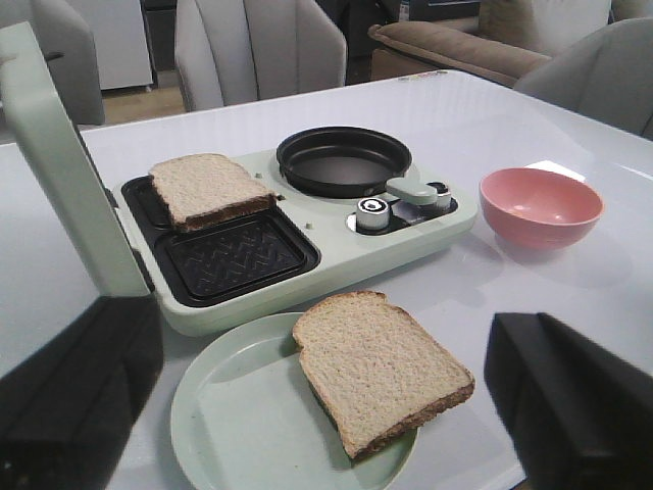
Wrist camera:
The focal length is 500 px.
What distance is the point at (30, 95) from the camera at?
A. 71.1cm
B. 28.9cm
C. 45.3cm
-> B
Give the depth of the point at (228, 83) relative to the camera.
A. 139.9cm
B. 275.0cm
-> A
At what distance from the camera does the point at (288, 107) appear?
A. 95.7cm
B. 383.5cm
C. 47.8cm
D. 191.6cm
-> A
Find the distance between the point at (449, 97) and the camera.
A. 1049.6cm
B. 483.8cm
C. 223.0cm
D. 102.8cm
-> D
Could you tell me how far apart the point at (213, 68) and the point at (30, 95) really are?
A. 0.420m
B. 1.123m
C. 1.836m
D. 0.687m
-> B
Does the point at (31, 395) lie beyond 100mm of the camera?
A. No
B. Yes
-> A
